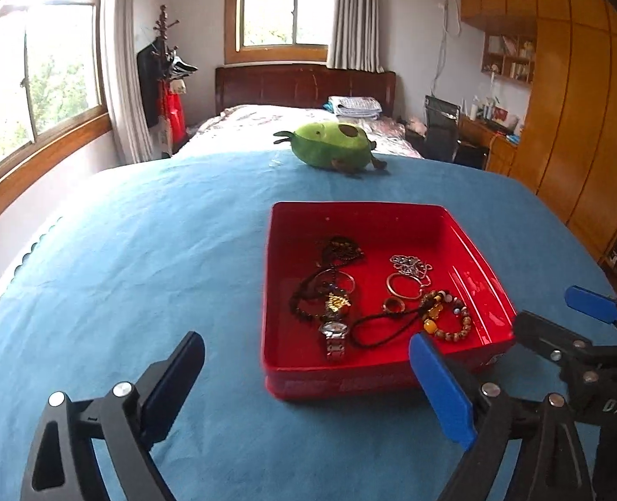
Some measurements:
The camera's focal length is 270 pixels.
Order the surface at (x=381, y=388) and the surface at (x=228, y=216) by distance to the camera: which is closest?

the surface at (x=381, y=388)

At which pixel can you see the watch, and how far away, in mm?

(x=335, y=333), 253 mm

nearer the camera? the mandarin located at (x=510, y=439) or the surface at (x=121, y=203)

This photo doesn't show any mandarin.

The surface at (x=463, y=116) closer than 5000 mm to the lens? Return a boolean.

true

